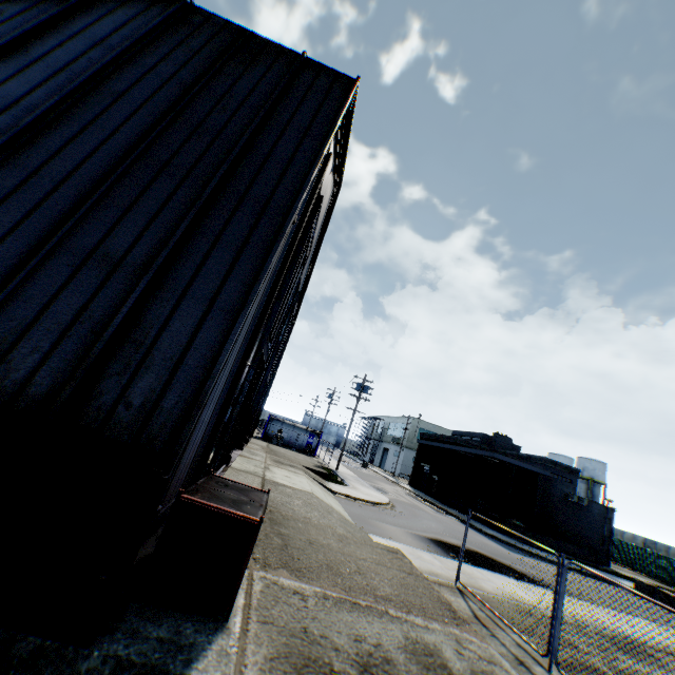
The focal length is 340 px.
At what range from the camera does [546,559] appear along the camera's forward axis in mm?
22453

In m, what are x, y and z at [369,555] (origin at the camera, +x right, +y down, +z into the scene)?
(0.83, 5.62, 8.71)

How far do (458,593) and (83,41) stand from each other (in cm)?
1598

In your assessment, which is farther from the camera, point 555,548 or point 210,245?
point 555,548

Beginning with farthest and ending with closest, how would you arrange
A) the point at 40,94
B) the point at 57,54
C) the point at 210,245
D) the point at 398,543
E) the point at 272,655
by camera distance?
the point at 398,543 → the point at 57,54 → the point at 40,94 → the point at 210,245 → the point at 272,655

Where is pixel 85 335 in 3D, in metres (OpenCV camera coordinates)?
(-3.26, -0.02, 4.37)

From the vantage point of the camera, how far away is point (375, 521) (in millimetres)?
16625

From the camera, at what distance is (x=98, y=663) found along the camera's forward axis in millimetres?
3156

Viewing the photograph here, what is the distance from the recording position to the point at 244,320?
4.93m

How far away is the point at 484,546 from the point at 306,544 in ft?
55.4

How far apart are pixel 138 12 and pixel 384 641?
13.0m

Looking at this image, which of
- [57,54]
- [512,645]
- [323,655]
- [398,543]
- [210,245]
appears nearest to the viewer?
[323,655]

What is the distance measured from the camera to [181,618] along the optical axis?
4.00 metres

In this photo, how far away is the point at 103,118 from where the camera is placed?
5.95 metres

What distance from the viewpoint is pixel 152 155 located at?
5.88m

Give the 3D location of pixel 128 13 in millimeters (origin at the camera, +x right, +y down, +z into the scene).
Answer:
(-4565, -7072, 7359)

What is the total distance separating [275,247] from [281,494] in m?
9.83

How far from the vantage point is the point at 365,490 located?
24.9 m

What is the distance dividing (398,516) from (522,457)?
62.6 ft

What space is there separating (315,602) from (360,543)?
4.41 m

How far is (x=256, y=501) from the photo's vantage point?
5.50 m

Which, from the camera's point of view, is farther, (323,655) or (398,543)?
(398,543)
